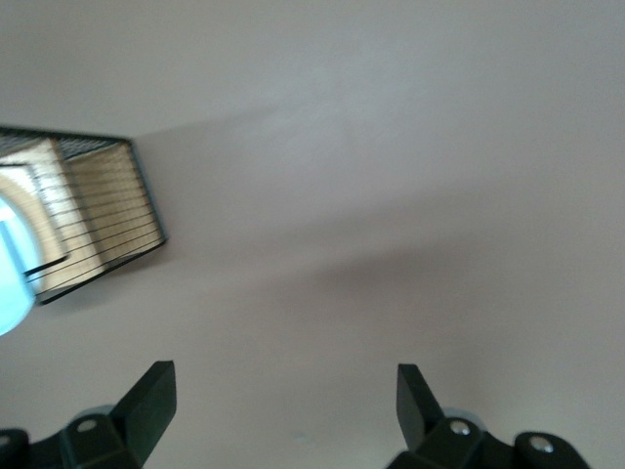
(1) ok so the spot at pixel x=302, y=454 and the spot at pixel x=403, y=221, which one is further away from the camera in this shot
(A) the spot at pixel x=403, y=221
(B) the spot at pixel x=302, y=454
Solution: B
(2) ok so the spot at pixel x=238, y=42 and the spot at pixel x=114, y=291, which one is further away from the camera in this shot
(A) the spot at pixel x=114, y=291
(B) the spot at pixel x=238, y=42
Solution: A
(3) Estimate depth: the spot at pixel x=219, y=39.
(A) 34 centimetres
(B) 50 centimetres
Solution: B
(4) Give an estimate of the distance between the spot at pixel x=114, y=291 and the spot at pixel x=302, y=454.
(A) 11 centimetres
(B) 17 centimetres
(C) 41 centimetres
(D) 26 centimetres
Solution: C
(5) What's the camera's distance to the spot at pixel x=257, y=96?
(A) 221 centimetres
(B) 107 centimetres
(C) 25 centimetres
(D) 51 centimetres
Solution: D
